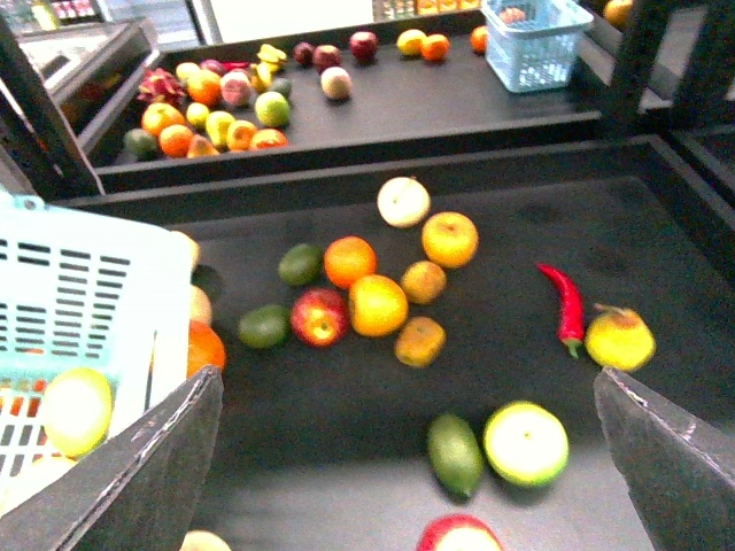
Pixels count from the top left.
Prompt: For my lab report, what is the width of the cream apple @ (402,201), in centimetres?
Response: approx. 9.2 centimetres

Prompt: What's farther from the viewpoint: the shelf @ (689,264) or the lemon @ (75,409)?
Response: the shelf

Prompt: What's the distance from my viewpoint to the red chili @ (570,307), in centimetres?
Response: approx. 62.3 centimetres

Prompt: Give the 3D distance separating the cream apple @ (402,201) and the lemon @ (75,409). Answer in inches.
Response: approx. 21.8 inches

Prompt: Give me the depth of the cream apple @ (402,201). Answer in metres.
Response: approx. 0.783 metres

